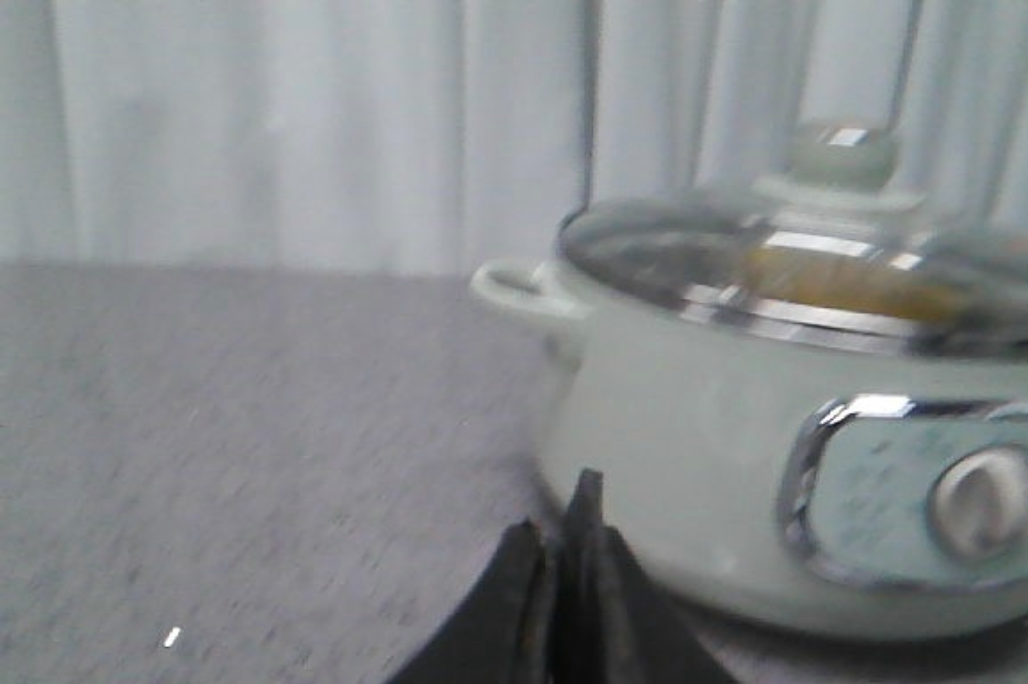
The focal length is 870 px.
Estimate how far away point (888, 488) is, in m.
0.288
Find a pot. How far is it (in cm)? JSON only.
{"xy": [838, 392], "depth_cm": 28.5}
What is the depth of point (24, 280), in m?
0.682
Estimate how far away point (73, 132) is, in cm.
69.5
